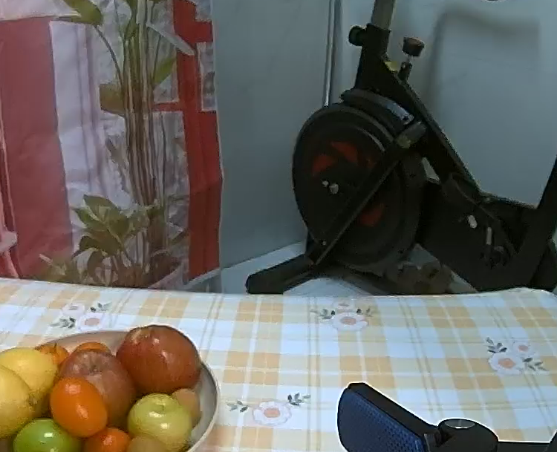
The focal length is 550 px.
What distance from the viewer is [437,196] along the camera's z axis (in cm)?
134.6

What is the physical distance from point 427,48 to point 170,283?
101.5cm

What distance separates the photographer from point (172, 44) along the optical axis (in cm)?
103.4

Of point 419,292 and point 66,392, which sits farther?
point 419,292

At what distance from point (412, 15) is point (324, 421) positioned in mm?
1422

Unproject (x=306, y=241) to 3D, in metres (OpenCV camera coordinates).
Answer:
(0.093, 0.051, 1.851)

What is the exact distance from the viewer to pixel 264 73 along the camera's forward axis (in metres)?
1.651

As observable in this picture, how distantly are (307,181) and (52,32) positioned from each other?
96.9 centimetres

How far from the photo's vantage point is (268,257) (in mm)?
1799

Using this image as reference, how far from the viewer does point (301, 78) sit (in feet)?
5.658

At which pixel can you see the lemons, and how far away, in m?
(2, 398), 0.333 m

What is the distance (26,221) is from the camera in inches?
34.38

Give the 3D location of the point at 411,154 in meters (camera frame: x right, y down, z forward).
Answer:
(0.337, -0.177, 1.354)

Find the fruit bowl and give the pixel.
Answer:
[204, 420]

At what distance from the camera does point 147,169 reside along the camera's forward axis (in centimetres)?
105.8

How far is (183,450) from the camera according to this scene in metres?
0.371

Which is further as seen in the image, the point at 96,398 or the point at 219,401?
the point at 219,401

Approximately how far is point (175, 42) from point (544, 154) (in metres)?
0.963

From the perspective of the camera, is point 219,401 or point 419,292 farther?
point 419,292
